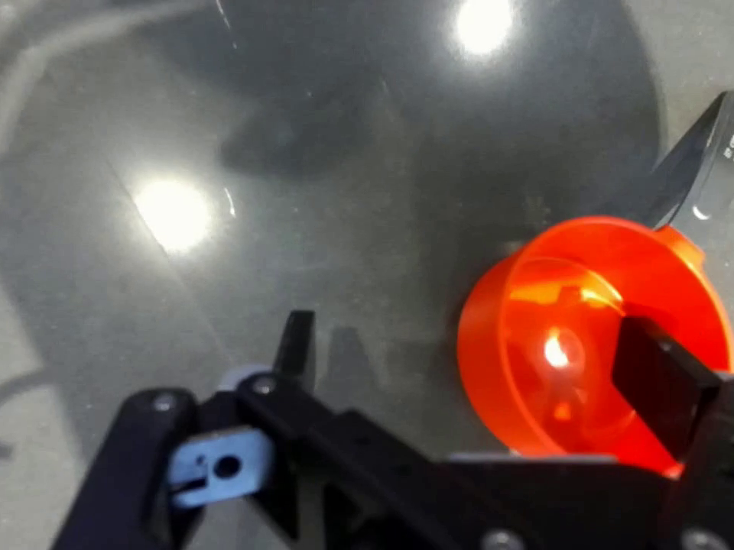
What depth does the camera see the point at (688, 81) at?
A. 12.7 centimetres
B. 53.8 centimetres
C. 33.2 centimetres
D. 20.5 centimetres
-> D
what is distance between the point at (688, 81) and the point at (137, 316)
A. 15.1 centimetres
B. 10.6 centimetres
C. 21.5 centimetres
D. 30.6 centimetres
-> C
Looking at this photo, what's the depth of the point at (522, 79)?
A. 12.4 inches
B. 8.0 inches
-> B
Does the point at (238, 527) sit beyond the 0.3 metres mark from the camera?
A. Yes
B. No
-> B
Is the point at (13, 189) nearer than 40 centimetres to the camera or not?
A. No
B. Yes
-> B
